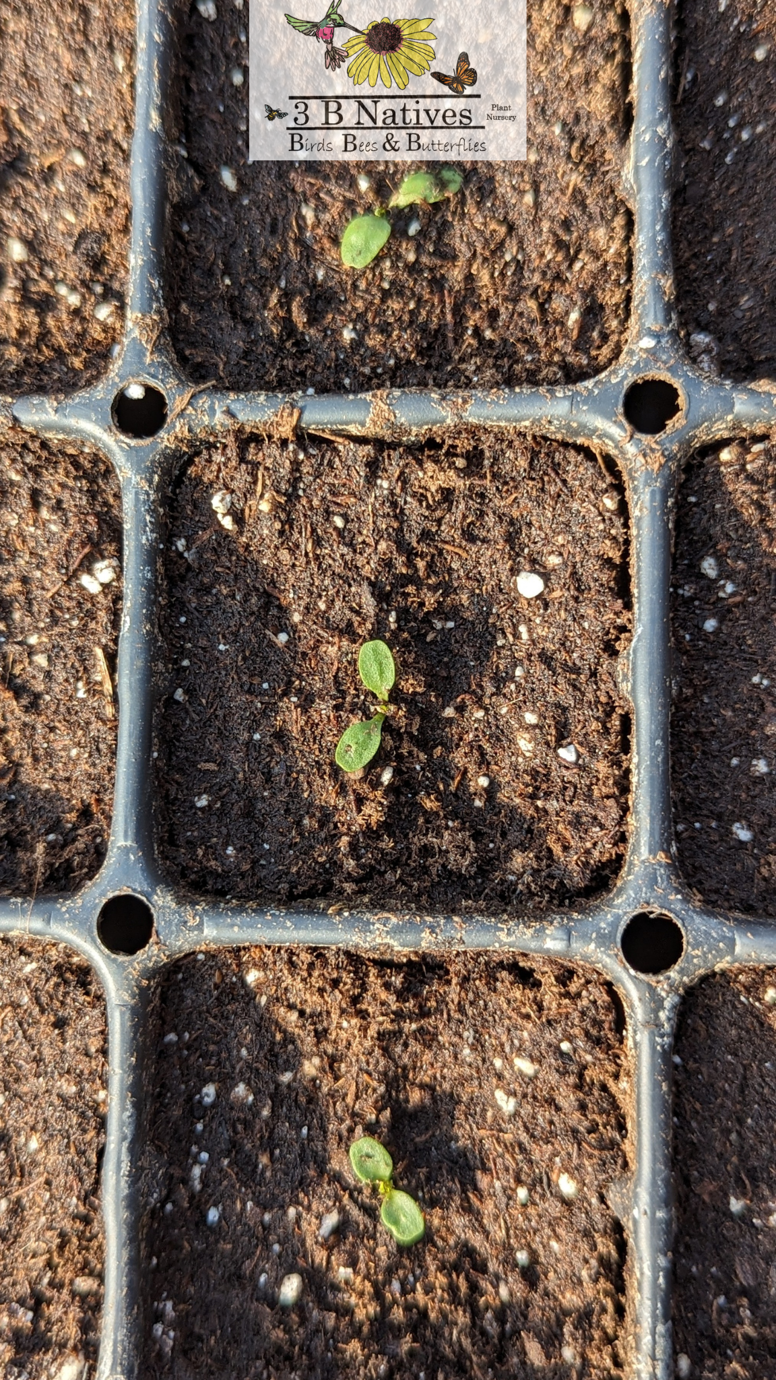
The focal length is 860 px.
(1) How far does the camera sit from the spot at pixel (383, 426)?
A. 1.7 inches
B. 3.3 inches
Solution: B
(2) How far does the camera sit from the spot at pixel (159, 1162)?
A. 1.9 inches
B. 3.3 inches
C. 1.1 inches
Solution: B
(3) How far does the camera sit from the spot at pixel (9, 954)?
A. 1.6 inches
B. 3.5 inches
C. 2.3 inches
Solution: B
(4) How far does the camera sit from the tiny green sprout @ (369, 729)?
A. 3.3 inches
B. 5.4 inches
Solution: A
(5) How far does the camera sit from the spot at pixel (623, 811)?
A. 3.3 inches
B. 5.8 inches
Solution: A
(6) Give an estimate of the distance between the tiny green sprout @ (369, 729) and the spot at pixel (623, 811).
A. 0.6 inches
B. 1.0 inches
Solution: B
